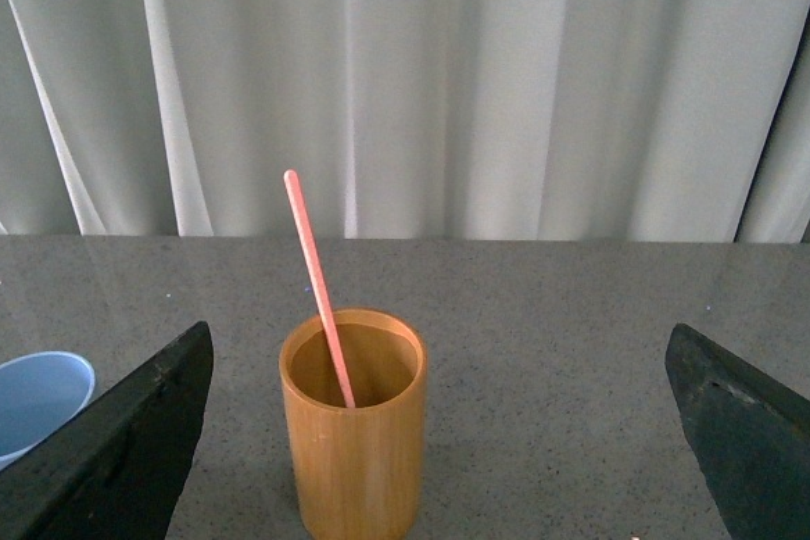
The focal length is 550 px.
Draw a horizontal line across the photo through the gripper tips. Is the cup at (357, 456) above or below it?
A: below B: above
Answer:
A
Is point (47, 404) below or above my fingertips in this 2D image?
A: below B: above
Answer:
A
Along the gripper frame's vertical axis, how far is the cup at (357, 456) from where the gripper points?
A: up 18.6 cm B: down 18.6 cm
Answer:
B
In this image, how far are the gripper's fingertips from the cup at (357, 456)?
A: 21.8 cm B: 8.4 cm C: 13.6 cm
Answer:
A
